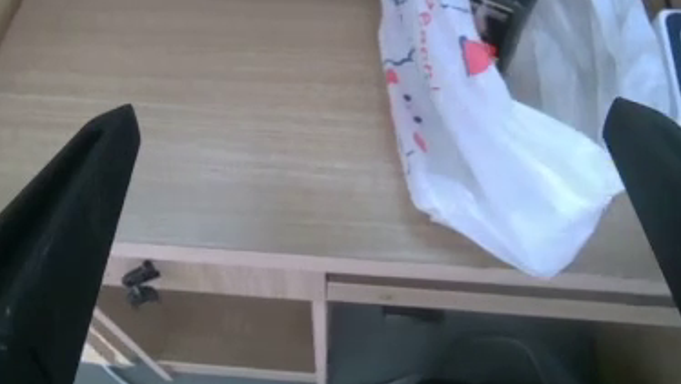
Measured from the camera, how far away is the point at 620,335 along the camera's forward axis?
3.170ft

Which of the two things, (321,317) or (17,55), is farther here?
(321,317)

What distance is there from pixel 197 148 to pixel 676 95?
13.37 inches

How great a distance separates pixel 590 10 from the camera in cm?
47.0

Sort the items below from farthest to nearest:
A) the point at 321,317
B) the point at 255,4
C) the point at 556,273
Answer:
the point at 321,317 → the point at 255,4 → the point at 556,273

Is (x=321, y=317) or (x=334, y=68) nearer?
(x=334, y=68)

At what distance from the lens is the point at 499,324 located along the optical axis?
104.2 centimetres

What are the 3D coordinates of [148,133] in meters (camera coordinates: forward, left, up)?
(0.447, 0.145, 0.044)

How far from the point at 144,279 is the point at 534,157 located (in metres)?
0.289

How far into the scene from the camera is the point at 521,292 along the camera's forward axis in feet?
1.562

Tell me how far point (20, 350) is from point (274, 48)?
0.437 m

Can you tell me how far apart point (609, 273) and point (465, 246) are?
0.093 meters

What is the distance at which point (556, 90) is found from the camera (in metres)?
0.473

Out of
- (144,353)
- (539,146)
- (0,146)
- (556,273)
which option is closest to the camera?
(539,146)

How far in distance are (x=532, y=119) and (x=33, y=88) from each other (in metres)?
0.376

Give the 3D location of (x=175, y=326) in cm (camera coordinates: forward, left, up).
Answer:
(91.4, 24.9, -20.3)

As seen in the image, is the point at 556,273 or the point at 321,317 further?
the point at 321,317

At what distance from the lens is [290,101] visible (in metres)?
0.468

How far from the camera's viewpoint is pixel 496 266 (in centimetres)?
40.5

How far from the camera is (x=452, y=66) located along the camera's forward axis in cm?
36.5

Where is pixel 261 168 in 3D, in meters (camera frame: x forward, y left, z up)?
(0.435, 0.058, 0.017)

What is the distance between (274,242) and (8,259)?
31.9 centimetres

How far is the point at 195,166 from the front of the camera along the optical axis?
43.4cm
